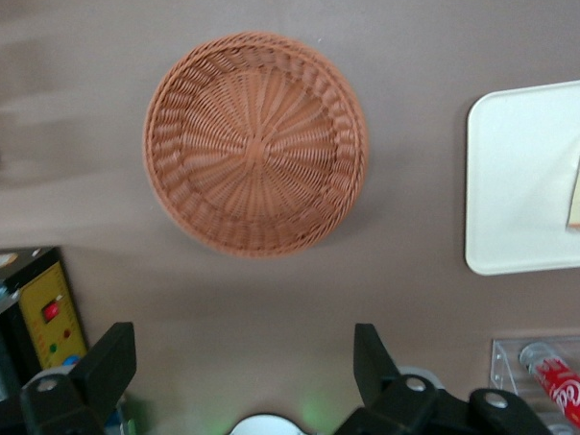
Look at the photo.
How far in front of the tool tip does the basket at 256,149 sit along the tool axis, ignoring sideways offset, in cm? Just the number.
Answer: 38.4
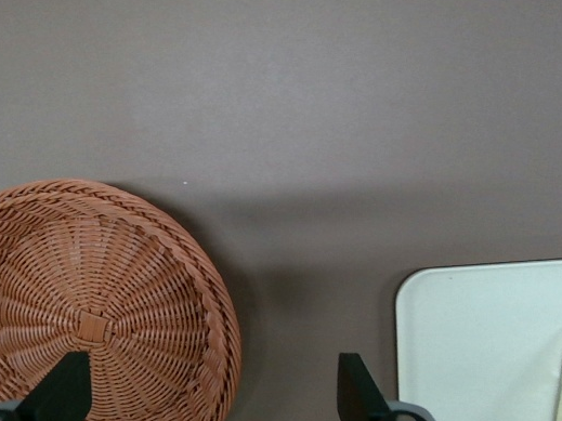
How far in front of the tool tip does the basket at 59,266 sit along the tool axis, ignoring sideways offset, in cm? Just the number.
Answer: 24.5
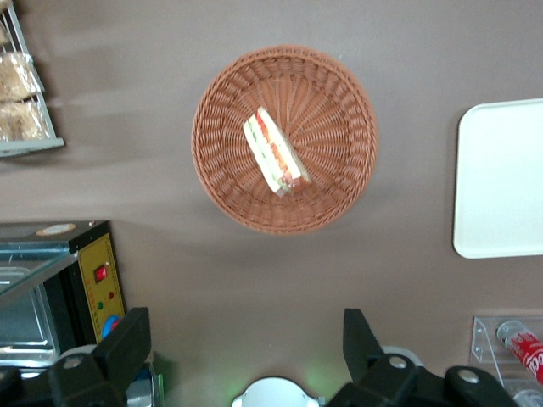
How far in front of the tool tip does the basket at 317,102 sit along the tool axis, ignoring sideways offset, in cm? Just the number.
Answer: 40.5
